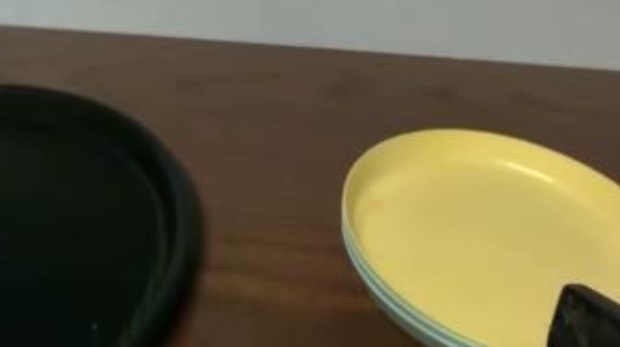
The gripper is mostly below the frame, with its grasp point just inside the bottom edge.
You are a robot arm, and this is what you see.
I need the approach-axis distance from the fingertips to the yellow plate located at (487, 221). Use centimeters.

Approximately 23.5 cm.

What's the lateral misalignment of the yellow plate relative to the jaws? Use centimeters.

Estimate: 14.5 cm to the right.

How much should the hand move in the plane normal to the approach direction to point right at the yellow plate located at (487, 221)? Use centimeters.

Move the gripper 14.5 cm to the right and 13.9 cm down.

